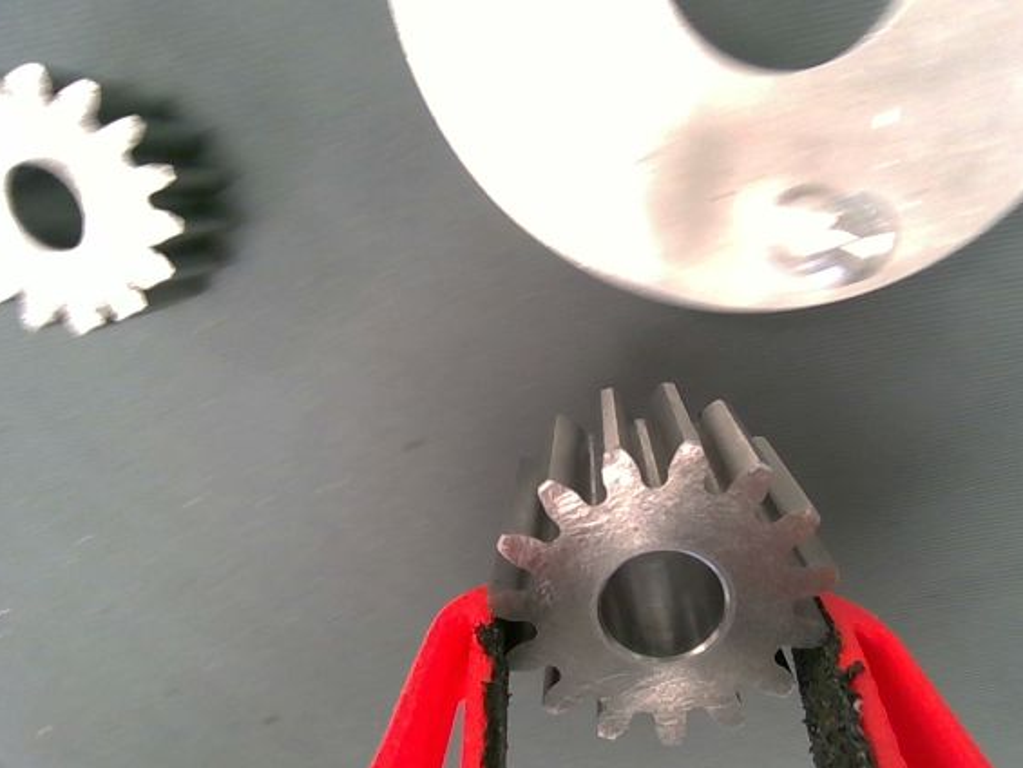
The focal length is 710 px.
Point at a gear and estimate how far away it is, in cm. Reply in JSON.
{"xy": [679, 611], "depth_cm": 8.9}
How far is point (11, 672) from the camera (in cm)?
17.6
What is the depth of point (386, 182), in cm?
13.6
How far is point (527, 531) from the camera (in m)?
0.082
